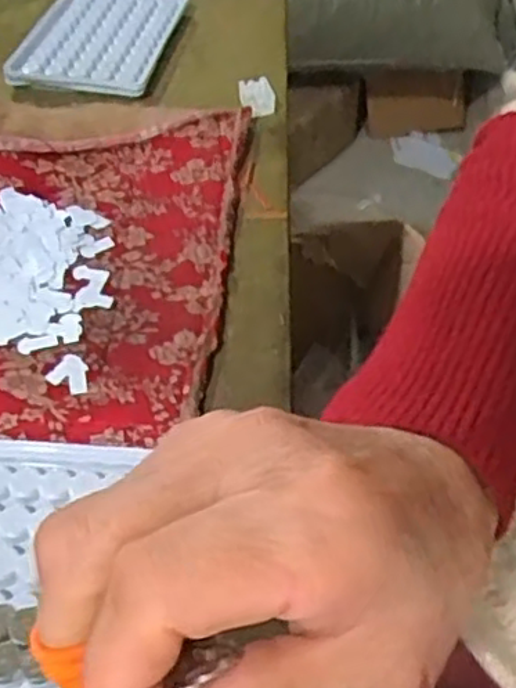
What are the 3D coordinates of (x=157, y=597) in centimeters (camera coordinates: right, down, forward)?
(-1.9, 4.7, 15.7)

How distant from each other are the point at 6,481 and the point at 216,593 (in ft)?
0.563

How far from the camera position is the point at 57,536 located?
0.562 feet

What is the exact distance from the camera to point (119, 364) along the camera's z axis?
0.338 meters

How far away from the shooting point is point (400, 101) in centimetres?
159.7

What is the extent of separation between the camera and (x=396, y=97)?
1.590 metres

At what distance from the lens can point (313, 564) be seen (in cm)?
16.4

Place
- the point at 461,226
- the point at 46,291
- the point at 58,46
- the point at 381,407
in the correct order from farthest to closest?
the point at 58,46 > the point at 46,291 > the point at 461,226 > the point at 381,407

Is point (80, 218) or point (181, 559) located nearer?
point (181, 559)

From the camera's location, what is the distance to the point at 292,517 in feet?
0.546

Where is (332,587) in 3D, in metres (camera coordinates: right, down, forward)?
(0.014, 0.047, 0.165)

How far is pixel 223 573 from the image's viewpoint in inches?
6.30

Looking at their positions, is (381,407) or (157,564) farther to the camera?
(381,407)

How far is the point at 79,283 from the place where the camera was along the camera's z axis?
1.211 feet

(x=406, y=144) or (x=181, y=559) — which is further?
(x=406, y=144)

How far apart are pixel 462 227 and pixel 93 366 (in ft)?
0.521

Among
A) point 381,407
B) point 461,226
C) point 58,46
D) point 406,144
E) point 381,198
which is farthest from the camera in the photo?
point 406,144

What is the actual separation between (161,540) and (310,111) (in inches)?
56.95

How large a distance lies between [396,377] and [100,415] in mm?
128

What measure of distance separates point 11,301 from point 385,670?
0.239 m

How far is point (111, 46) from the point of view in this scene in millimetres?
504

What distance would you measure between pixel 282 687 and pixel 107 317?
0.211 m

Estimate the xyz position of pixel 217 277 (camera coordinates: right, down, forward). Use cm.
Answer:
(-1.9, -3.1, 37.3)
